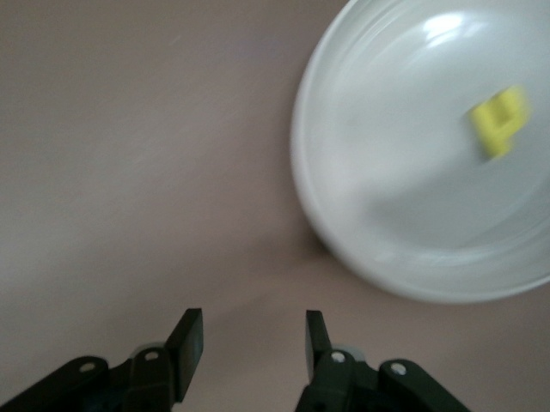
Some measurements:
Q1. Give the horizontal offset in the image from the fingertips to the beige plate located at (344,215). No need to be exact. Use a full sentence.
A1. The lateral shift required before the jaws line up with the beige plate located at (344,215) is 5cm to the right.

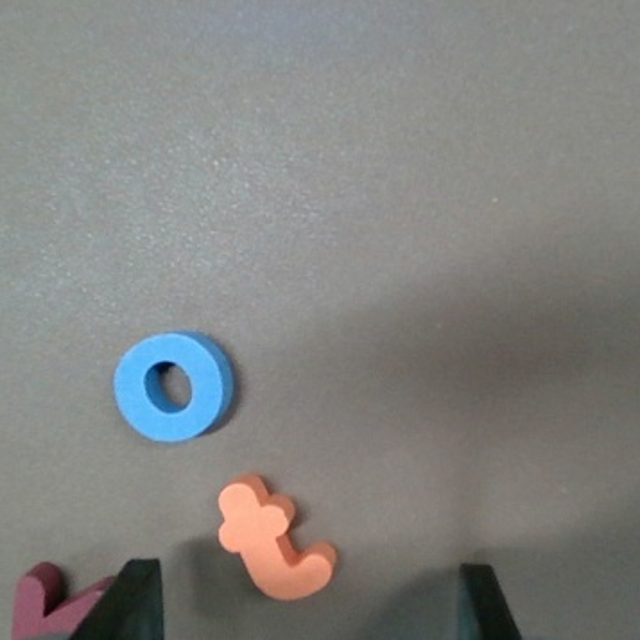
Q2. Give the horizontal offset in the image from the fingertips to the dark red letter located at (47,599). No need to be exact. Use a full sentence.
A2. The lateral shift required before the jaws line up with the dark red letter located at (47,599) is 6cm to the left.

